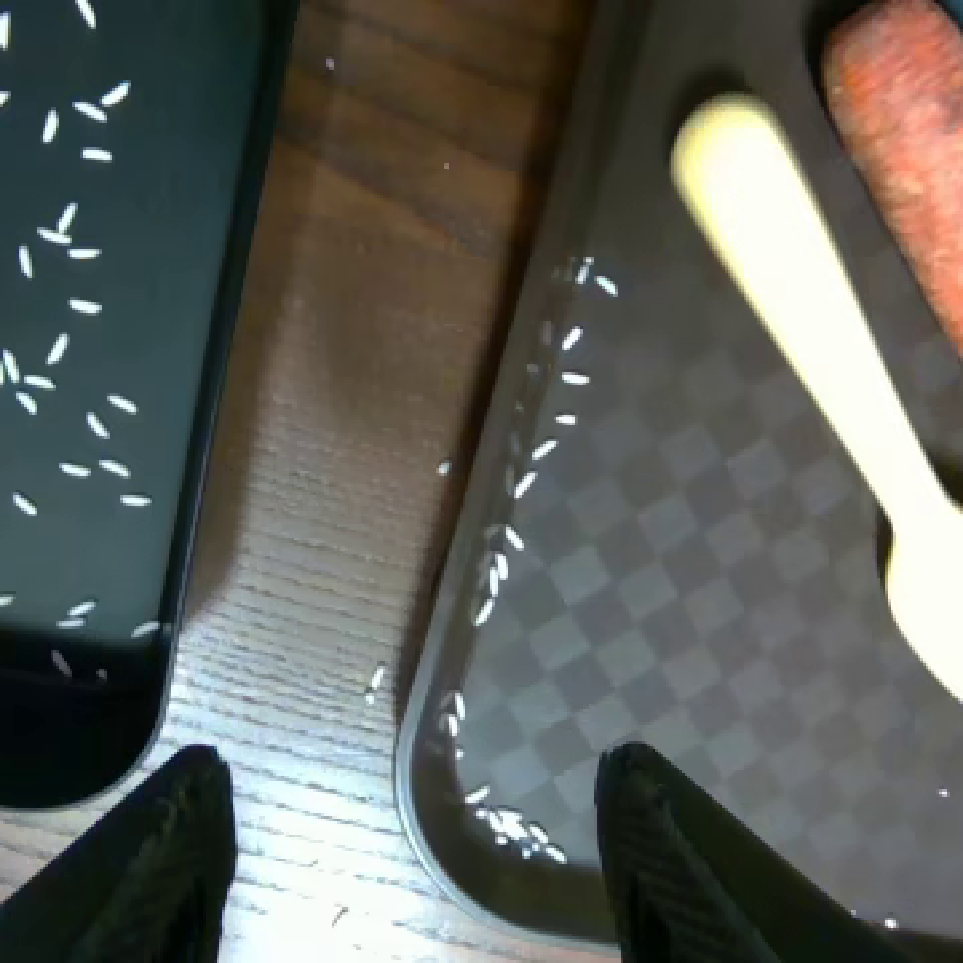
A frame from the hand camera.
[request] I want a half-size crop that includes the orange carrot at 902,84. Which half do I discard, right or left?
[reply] left
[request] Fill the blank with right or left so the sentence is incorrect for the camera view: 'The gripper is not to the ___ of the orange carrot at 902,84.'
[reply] left
